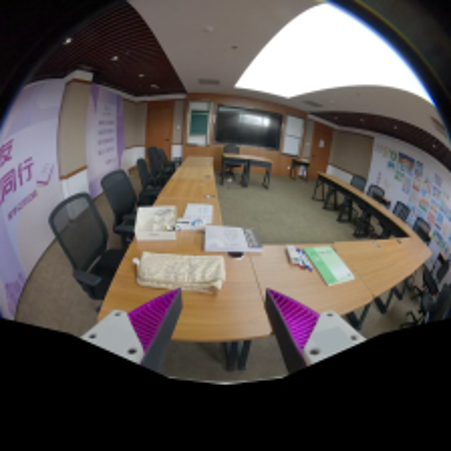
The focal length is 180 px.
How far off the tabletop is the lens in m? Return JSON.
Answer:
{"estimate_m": 0.516}
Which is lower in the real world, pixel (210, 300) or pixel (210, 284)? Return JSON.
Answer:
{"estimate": "pixel (210, 300)"}
